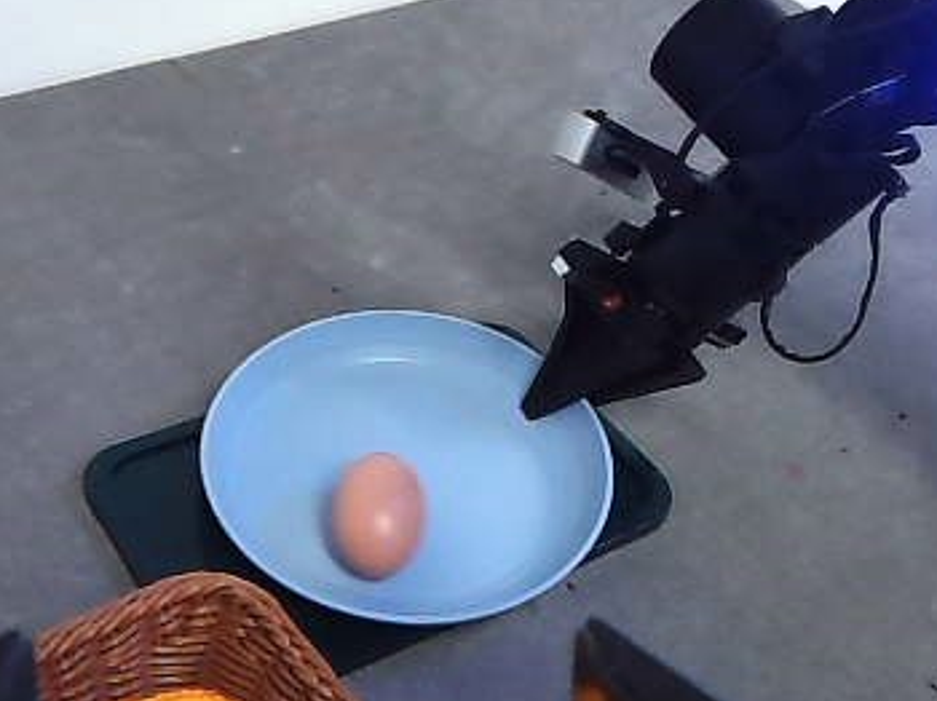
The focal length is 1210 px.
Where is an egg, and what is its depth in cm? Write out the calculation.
Location: (376, 501)
Opposite edges: (330, 516), (424, 516)
Size in the image = 424 - 330 = 94 px
True size ≈ 4.5 cm
Depth = focal length · true size / size in the image = 1210 · 4.5 / 94 = 57.9 cm
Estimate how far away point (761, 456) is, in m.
0.67
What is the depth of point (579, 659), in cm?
12.4
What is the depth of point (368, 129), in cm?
88.6
